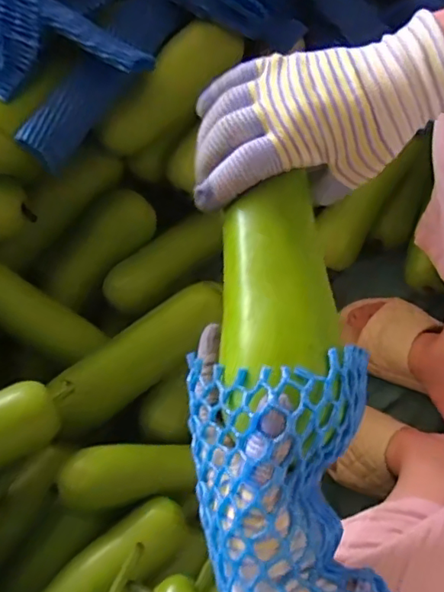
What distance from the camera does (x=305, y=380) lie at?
27.7 cm

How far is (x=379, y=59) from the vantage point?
32.3 cm

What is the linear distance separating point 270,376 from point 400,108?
0.590ft

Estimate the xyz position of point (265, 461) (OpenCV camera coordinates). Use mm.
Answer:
(24, 85, 263)

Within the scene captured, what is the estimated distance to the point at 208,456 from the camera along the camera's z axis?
11.96 inches

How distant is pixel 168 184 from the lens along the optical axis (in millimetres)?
723

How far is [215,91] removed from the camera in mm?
371

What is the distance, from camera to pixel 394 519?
0.430 m

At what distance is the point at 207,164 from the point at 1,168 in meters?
0.296

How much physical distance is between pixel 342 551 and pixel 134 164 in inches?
20.34

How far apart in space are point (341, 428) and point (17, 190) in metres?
0.479

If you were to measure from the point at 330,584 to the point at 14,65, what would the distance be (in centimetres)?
50.7

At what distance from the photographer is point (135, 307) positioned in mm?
664

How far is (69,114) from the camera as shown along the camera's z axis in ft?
1.856

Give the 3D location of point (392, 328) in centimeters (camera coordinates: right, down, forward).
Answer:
(21.6, 4.4, 64.1)

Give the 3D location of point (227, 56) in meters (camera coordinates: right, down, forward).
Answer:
(0.015, -0.265, 0.644)

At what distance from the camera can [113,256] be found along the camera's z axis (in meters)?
0.686
